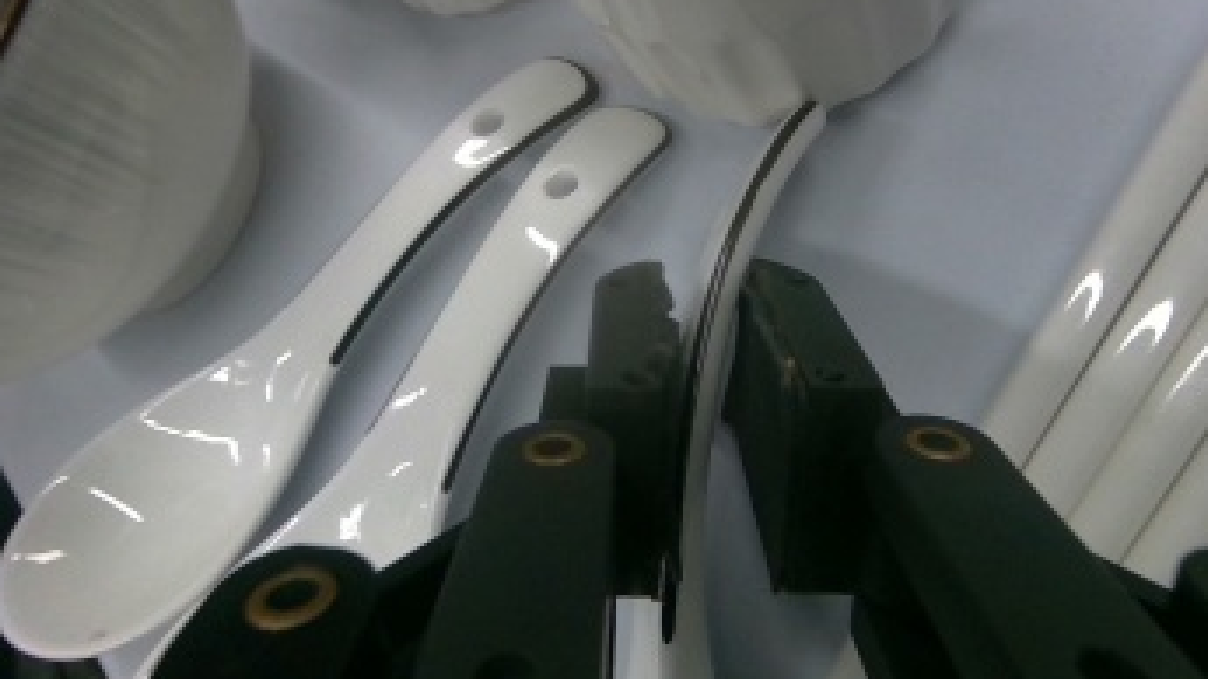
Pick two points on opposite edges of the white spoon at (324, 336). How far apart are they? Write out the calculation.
Actual span ≈ 13.2 cm
Endpoints: (18, 643), (582, 79)
Span in the image = sqrt((582 - 18)^2 + (643 - 79)^2) = 798 px
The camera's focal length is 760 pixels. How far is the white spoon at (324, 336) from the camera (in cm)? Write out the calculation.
Distance = focal length * actual span / span in the image = 760 * 13.2 / 798 = 12.6 cm
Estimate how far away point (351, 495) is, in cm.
11.7
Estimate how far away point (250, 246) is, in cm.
16.7
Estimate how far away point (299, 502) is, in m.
0.133
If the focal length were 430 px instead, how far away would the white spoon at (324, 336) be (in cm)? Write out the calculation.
Distance = focal length * actual span / span in the image = 430 * 13.2 / 798 = 7.1 cm
